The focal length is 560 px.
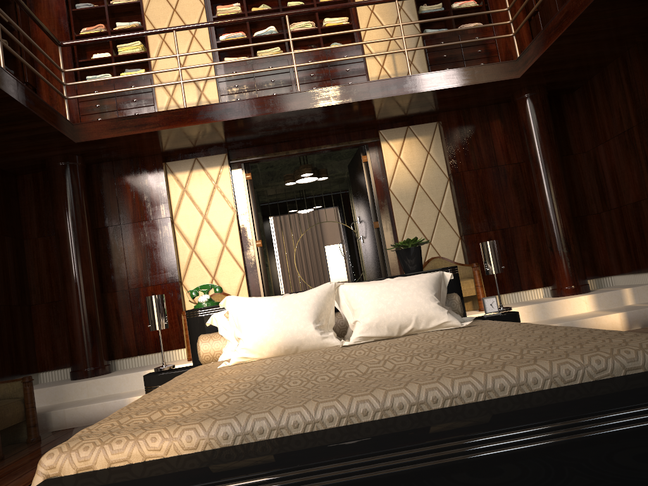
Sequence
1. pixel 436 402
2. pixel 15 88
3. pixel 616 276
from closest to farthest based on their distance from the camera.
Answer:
pixel 436 402 < pixel 15 88 < pixel 616 276

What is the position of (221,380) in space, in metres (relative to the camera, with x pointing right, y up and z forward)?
(-0.33, -0.44, 1.81)

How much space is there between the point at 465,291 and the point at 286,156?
7.11ft

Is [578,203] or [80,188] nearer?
[80,188]

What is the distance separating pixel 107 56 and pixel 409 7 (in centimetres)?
307

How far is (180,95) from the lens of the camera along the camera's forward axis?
17.9 ft

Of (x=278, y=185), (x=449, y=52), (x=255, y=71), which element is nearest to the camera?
(x=255, y=71)

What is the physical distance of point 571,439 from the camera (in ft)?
3.09

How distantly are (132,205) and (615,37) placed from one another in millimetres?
4303

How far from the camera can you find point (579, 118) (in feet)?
18.0

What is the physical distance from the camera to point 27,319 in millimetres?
5003

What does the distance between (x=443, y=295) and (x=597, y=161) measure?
357cm

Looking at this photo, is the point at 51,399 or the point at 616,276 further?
the point at 616,276

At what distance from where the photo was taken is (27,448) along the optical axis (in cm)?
343

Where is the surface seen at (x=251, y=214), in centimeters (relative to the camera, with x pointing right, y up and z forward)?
(-71, 28, 552)

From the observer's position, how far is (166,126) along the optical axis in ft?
15.3

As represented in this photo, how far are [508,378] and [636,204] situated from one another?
431 centimetres

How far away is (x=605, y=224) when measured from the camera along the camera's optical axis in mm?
5328

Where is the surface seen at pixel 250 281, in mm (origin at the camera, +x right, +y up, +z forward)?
(-707, -377, 5429)

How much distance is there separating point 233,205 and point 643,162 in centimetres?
359

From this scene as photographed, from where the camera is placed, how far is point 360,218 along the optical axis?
242 inches

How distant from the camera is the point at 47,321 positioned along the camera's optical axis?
16.7 feet

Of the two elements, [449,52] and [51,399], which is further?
[449,52]
